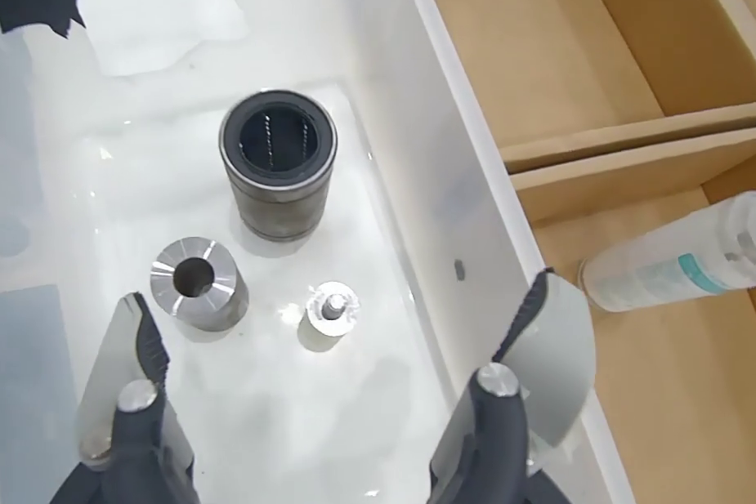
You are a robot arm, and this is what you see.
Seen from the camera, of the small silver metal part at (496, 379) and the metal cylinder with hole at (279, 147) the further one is the metal cylinder with hole.
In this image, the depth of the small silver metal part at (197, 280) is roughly 18.0cm.
